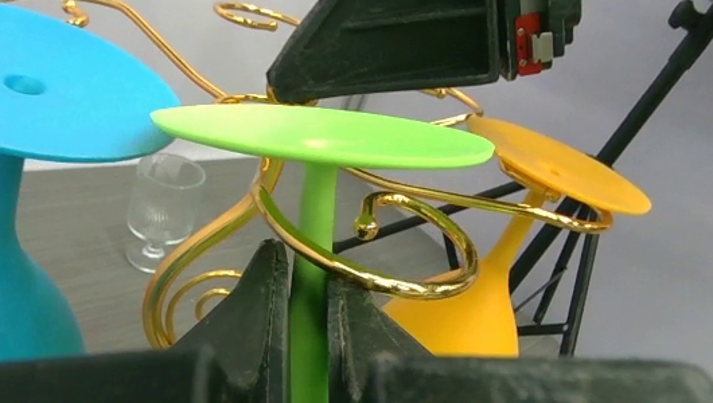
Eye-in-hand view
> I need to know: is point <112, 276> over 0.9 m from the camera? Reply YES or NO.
NO
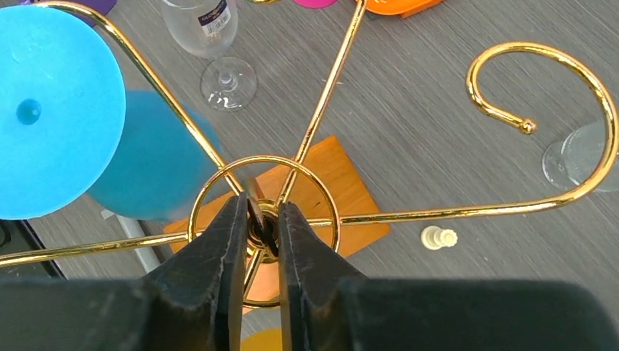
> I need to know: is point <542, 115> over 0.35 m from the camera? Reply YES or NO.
YES
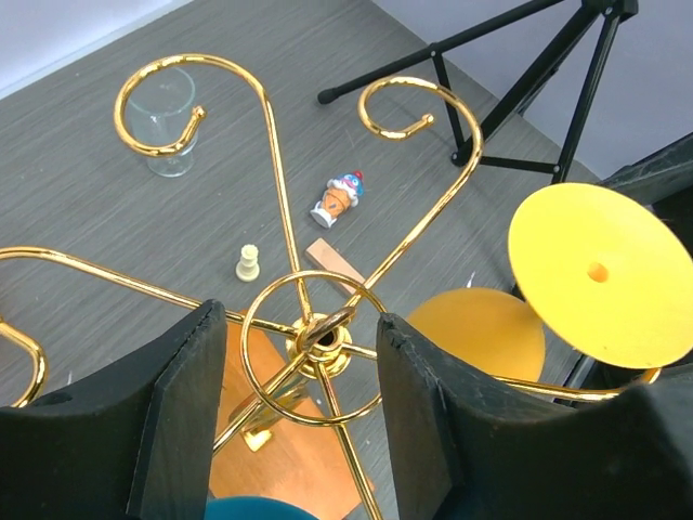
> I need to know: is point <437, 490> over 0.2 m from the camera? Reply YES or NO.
NO
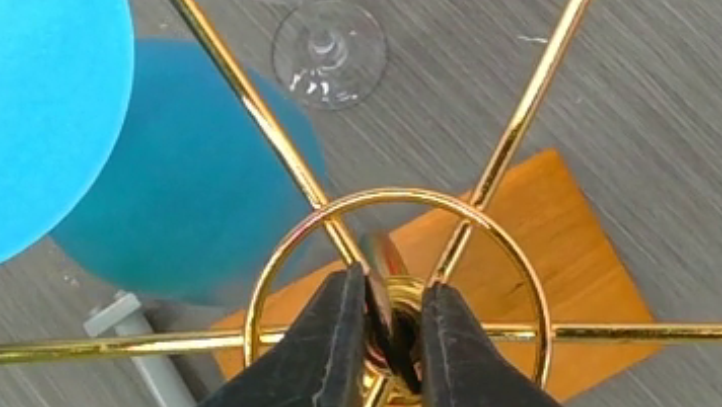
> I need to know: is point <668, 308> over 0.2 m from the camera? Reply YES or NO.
YES
